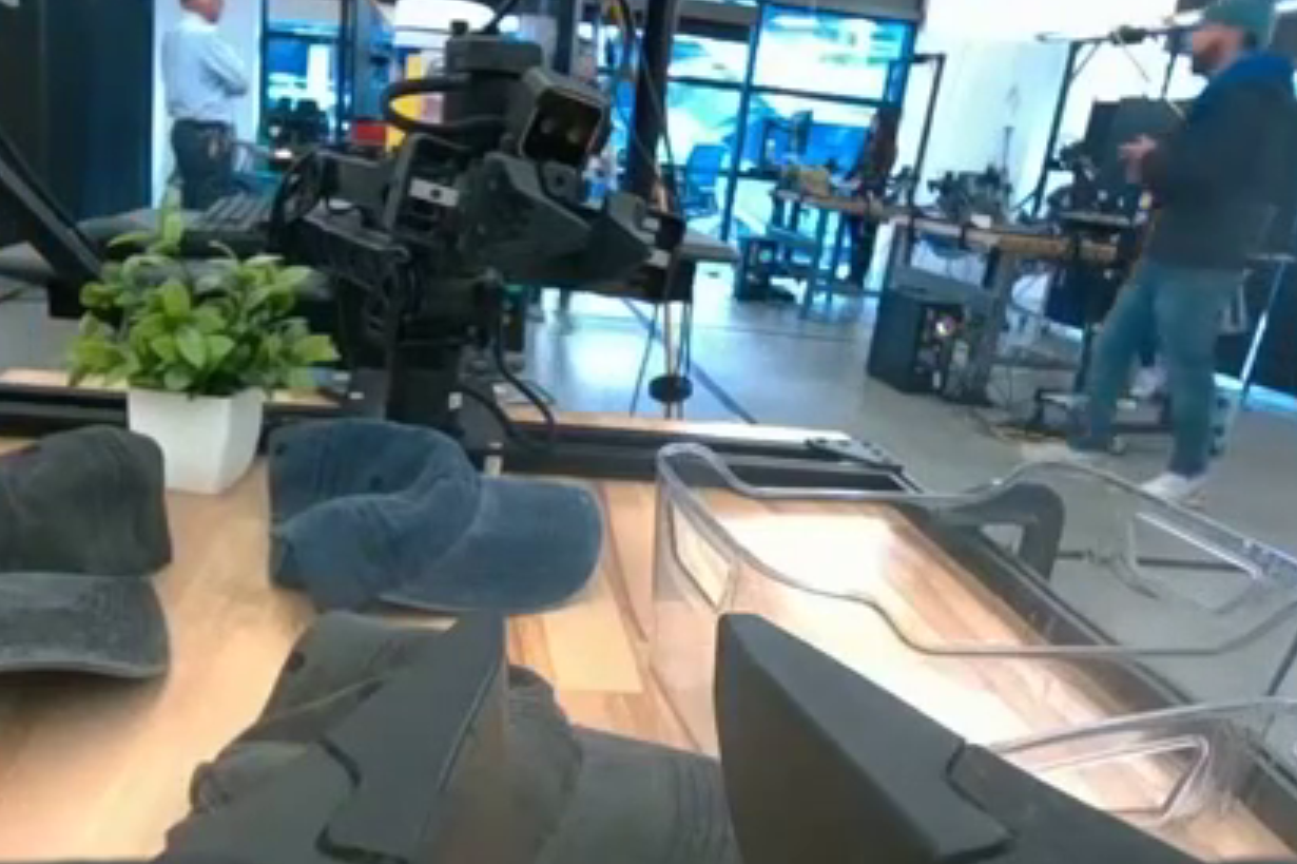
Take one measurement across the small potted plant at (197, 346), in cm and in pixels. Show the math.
Real span ≈ 11.6 cm
Opposite edges: (106, 273), (262, 397)
Apparent span = √((262 − 106)² + (397 − 273)²) = 199 px
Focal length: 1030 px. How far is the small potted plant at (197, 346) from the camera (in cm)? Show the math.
Depth = focal length × real span ÷ apparent span = 1030 × 11.6 ÷ 199 = 60.0 cm
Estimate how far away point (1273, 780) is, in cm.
43.9
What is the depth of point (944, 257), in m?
4.40
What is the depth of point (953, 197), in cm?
443.7
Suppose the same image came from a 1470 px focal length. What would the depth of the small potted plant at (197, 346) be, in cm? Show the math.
Depth = focal length × real span ÷ apparent span = 1470 × 11.6 ÷ 199 = 85.7 cm
